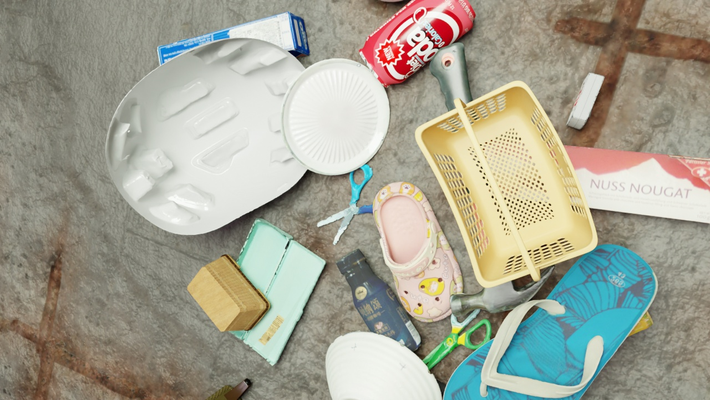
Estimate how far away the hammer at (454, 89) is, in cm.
62.9
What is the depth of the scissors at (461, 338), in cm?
69.7
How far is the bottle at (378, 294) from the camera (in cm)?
71.0
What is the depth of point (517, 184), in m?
0.460
